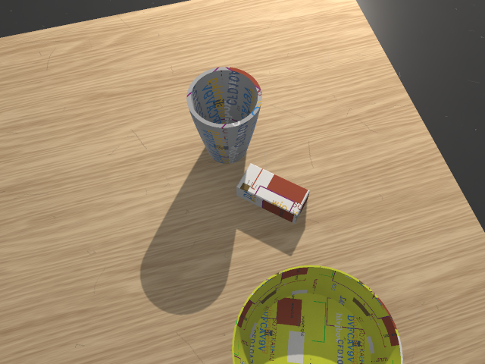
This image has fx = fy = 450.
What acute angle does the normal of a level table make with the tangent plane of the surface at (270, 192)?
90°.

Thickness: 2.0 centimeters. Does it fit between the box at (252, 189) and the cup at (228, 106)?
Nope.

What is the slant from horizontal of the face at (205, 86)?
84°.

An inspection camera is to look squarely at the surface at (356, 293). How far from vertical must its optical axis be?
71°.

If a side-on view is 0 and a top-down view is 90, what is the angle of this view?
63°.

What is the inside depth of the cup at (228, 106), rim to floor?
6.9 centimeters.

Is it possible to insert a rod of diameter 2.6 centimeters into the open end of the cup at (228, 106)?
Yep.

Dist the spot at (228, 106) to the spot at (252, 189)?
7.7 centimeters.

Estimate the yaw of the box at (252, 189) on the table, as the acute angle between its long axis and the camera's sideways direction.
28°.

